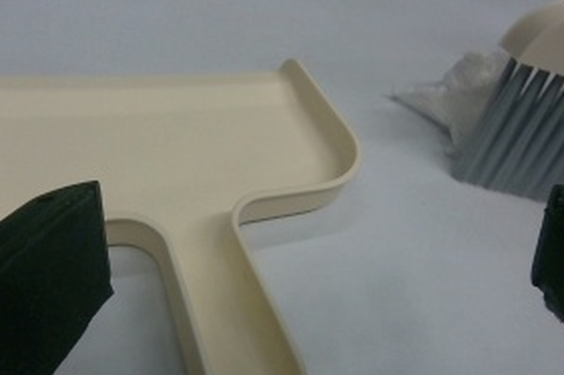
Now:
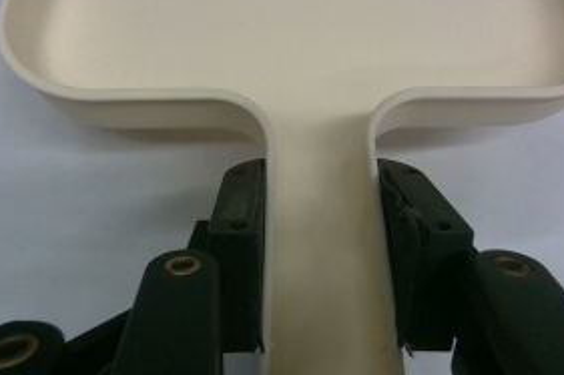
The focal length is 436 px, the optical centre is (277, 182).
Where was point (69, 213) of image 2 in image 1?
out of view
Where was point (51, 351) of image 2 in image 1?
on the gripper
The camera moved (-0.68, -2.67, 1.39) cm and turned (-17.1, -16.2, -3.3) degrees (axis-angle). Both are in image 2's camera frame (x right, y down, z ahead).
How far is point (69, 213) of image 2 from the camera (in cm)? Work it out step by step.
Same point in image 1: out of view, so can't triangulate
Depth ≈ 13.8 cm
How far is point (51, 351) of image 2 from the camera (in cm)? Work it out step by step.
Same point in image 1: it moves with the camera, so can't triangulate
Depth ≈ 5.7 cm
